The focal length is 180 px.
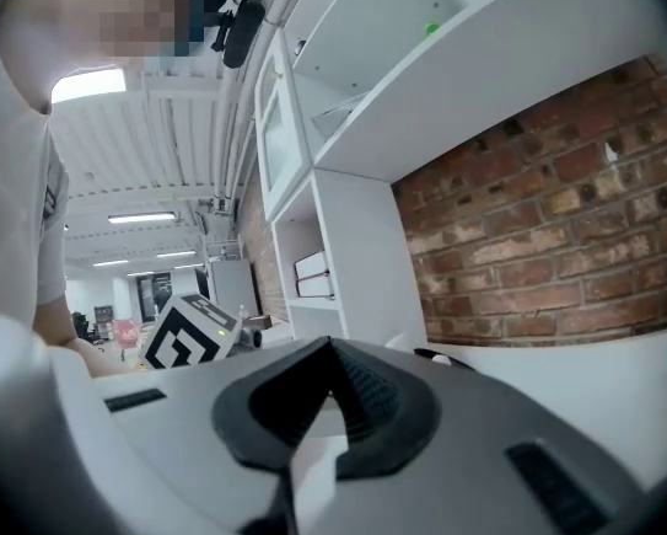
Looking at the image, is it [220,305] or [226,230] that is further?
[226,230]

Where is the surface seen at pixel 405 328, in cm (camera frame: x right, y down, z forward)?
(15.5, 13.4, 37.8)

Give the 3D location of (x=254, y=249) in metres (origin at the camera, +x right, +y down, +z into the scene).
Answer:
(-1.014, -0.228, 2.276)

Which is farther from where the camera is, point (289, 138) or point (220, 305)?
point (220, 305)

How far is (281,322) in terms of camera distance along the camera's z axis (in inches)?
60.21

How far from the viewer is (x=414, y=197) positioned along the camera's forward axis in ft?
1.537

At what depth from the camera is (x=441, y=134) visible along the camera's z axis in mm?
257

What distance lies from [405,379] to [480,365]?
1.319ft

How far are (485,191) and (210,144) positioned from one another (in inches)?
106.85

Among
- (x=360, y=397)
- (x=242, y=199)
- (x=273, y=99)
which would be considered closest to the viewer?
(x=360, y=397)

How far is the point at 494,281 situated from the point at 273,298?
180.9cm

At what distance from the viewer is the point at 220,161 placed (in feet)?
5.600

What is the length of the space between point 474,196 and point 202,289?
3.931m

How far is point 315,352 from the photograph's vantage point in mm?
97

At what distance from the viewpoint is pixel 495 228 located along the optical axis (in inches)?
12.58

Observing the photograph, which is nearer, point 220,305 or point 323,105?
point 323,105

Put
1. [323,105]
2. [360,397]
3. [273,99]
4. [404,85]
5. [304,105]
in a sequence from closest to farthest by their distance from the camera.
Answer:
[360,397] → [404,85] → [304,105] → [323,105] → [273,99]

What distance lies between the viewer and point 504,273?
0.320m

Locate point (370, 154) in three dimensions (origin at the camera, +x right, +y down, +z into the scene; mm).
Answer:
(69, -207, 300)

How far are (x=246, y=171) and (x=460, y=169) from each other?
252.5 cm

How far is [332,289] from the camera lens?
1.329ft

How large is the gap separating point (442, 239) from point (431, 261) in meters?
0.068

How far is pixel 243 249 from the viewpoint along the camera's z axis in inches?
114.71
